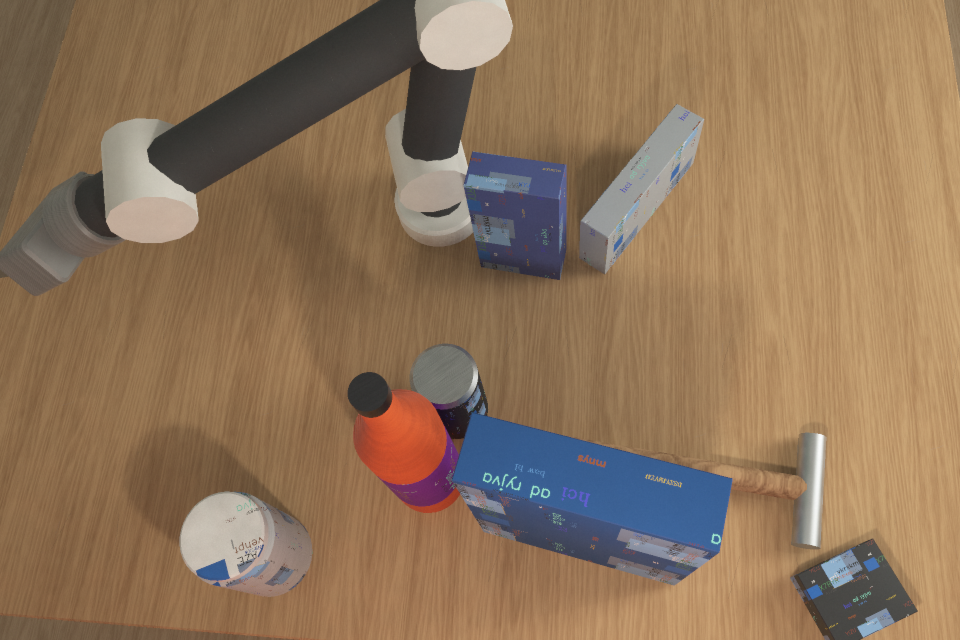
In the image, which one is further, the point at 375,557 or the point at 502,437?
the point at 375,557

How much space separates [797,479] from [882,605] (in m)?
0.13

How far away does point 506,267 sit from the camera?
0.96 m

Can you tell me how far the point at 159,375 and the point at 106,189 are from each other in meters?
0.28

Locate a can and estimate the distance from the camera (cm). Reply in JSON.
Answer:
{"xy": [450, 385], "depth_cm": 80.0}

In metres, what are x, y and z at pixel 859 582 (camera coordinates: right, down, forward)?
(0.352, 0.244, 0.788)

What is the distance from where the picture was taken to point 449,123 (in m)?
0.81

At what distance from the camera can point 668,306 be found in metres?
0.94

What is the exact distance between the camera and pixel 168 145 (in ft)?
2.45

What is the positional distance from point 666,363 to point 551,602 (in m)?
0.28

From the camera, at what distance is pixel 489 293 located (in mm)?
966

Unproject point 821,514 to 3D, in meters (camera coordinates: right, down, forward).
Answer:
(0.331, 0.188, 0.822)

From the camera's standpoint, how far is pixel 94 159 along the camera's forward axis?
3.572ft

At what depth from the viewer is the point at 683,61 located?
41.74 inches

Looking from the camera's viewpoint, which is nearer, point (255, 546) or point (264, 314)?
point (255, 546)

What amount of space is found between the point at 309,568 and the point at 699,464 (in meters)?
0.41

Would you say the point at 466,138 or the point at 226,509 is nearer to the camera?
the point at 226,509

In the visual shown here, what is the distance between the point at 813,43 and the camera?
1.05m
